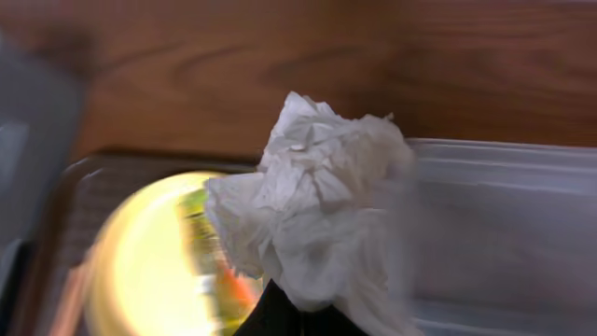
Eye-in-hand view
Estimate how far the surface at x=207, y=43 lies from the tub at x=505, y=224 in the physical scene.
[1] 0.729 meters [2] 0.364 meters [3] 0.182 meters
[2] 0.364 meters
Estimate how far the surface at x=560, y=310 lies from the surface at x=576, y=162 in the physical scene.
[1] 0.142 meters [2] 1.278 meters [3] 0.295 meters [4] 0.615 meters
[1] 0.142 meters
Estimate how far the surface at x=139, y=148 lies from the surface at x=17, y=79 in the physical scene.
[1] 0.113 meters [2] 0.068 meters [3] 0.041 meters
[1] 0.113 meters
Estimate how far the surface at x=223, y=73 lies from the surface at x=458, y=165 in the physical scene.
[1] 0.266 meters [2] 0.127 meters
[1] 0.266 meters
